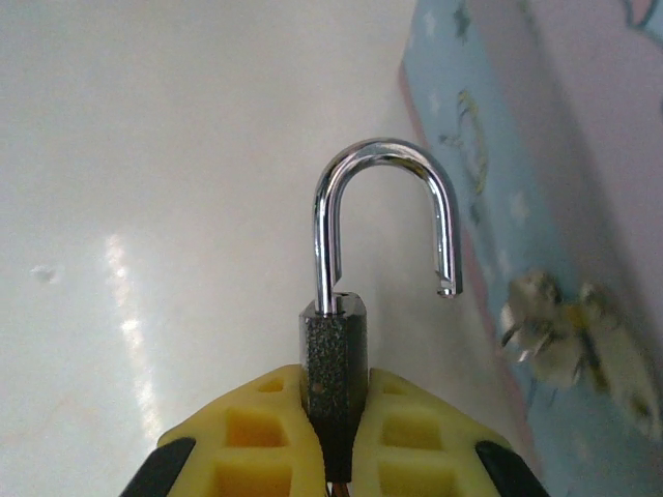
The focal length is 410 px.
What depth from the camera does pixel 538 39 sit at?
0.169 ft

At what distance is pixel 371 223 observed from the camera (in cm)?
12.3

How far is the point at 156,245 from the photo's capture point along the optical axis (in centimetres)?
12.5

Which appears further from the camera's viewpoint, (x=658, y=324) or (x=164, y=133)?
(x=164, y=133)

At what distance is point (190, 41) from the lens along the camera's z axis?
13.0 cm

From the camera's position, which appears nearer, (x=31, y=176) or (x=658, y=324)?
(x=658, y=324)

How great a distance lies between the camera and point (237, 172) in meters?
0.126

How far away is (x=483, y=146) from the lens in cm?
7.8

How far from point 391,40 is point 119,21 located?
0.088 m

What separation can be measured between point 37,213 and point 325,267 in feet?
0.348

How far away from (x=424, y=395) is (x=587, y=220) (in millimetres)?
44

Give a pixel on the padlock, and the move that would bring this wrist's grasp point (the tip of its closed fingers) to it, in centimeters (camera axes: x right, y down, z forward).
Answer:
(334, 353), offset (-0.1, -1.5, -2.1)

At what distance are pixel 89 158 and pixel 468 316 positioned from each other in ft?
0.417

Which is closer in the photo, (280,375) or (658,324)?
(658,324)

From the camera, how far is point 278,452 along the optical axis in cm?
6.1

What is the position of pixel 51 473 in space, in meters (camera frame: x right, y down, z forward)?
(-0.084, 0.068, 0.121)

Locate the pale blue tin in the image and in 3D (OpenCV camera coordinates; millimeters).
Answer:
(487, 155), at (30, -18, 78)

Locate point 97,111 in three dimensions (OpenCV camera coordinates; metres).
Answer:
(-0.074, -0.044, 0.129)

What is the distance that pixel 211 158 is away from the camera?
0.415 feet
